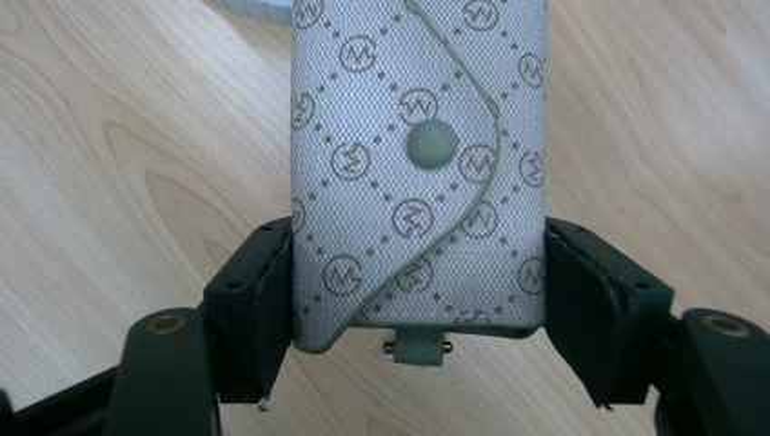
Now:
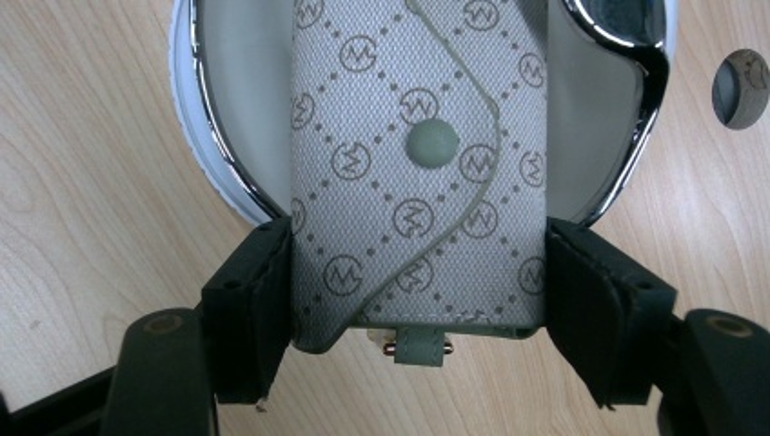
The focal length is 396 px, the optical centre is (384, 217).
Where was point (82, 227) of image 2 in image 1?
[68, 40]
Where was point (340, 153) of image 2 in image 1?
moved
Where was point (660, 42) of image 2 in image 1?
out of view
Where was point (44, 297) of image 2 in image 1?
[46, 113]
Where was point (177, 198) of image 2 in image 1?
out of view
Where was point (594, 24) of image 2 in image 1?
out of view
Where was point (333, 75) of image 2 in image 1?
moved
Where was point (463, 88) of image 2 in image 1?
moved
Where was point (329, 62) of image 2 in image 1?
moved
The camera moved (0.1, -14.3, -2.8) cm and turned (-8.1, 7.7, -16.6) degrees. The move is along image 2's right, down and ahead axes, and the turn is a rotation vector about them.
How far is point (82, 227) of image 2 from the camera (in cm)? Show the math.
Match in image 1: (68, 40)
Lens distortion: small
With the camera's turn undone = (68, 40) rotated by (8.1, -7.7, 16.6) degrees = (22, -176)
Shift in y = -176 - 227 = -403 px
Pixels from centre = -176 - 217 = -393 px
Depth = (focal length × move down - pixels from centre × move ahead) / shift = (396 × (-14.3) - (-393) × (-2.8)) / (-403) = (-5662.8 - 1100.4) / (-403) = -6763.2 / (-403) = 16.8 cm
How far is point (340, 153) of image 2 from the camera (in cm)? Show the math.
Match in image 1: it moved, so can't triangulate
Depth by eye ≈ 8.4 cm
